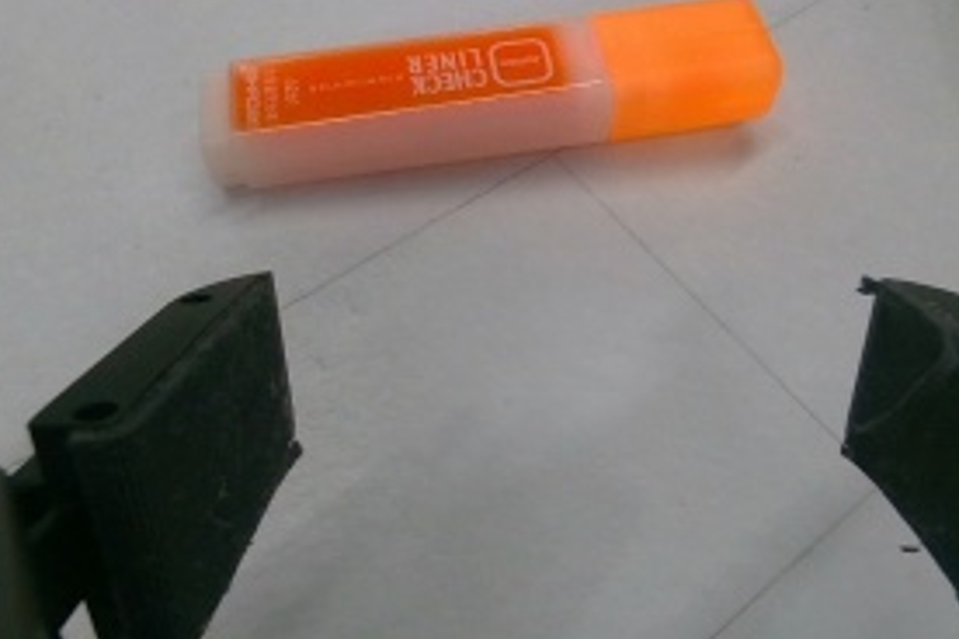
Report the longest visible dimension of the orange highlighter located at (620, 74).
a) 22.8 cm b) 11.3 cm
b) 11.3 cm
Find the true width of the orange highlighter located at (620, 74).
a) 3.8 cm b) 2.4 cm
b) 2.4 cm
How far off is the orange highlighter located at (620, 74) from whoever took this picture?
a) 1.5 cm b) 14.8 cm c) 3.2 cm d) 6.9 cm
b) 14.8 cm
